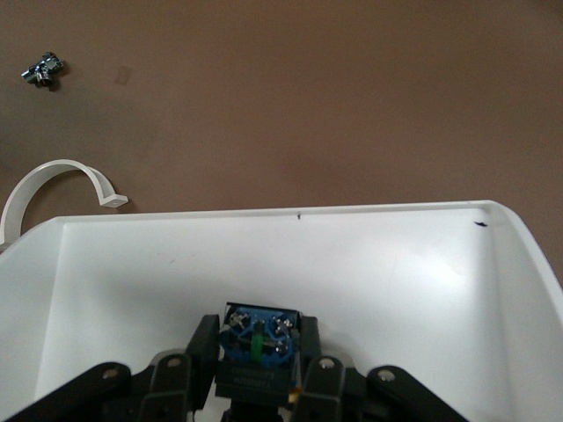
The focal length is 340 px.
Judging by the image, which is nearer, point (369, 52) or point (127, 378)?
point (127, 378)

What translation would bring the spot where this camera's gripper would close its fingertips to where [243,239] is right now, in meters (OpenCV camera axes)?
(-0.010, -0.046, 0.009)

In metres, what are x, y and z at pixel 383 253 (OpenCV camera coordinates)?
(0.047, 0.019, 0.159)

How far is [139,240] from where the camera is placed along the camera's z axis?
0.603 ft

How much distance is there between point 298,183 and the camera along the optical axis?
16.10 inches

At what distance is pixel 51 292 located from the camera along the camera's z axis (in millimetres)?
194

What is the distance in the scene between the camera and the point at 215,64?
0.467 metres

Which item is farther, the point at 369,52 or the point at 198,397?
the point at 369,52

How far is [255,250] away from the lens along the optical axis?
6.74 inches

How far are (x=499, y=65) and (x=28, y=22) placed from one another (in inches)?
27.70

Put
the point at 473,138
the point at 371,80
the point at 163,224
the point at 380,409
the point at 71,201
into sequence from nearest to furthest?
the point at 380,409, the point at 163,224, the point at 473,138, the point at 371,80, the point at 71,201

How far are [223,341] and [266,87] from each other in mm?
375

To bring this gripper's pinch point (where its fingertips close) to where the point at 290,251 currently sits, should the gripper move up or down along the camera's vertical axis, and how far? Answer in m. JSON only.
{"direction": "up", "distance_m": 0.041}

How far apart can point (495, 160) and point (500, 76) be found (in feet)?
0.336

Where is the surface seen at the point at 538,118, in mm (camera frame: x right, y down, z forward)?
(279, -103, 369)

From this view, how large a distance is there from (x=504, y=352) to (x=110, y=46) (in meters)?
0.601

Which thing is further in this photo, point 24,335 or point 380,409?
point 24,335

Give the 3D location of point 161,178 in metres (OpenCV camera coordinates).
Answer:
(-0.161, -0.045, 0.448)

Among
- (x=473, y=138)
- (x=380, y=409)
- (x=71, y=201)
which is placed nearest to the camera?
(x=380, y=409)

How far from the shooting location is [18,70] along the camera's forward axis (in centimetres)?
53.8

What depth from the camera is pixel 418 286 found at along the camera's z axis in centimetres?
15.5

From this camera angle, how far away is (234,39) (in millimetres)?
469

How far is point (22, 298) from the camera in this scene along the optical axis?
18.9 cm

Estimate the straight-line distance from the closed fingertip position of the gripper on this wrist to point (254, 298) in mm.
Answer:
18

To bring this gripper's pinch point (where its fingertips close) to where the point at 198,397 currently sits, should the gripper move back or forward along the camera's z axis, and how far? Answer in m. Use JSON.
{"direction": "back", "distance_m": 0.041}

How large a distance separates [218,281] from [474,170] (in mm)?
323

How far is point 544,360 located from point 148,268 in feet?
0.605
